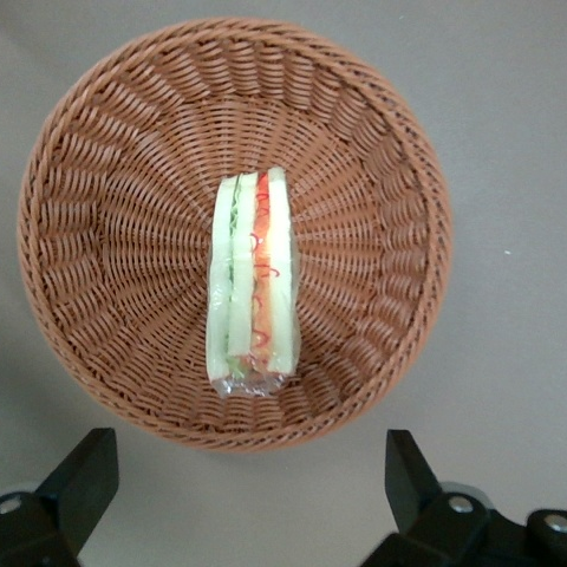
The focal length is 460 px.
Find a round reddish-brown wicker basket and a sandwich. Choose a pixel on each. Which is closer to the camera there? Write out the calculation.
Round reddish-brown wicker basket: at (62, 235), depth ≈ 32.8 cm
Sandwich: at (255, 285), depth ≈ 27.1 cm
Depths: 27.1 < 32.8
Closer: sandwich
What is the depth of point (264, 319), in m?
0.26
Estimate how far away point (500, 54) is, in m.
0.33
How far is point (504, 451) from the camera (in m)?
0.39
